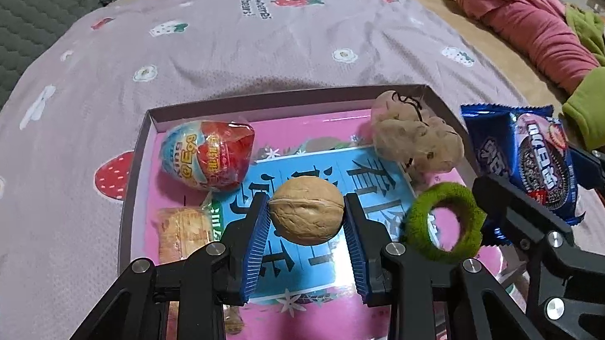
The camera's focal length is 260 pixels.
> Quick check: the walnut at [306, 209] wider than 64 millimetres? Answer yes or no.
No
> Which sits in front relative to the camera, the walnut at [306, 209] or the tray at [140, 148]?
The walnut
